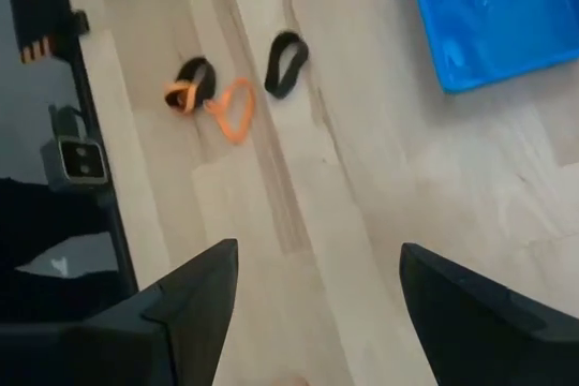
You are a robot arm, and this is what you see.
Input: In which lateral direction, left or right, does the blue basket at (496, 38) sit relative to the gripper?
1. right
2. left
Output: 1
Input: Suppose you drive the end effector forward by 8 cm. Would you still come up short of the blue basket?
1. Yes
2. No
Output: 1
Input: After a 36 cm push forward along its pointing axis, is the end effector still shy of the black strip at (278, 86)?
1. Yes
2. No
Output: 2
Input: Sideways, where's the black strip at (278, 86) compared to the fingertips?
1. left: 2.1 cm
2. right: 2.1 cm
Output: 1
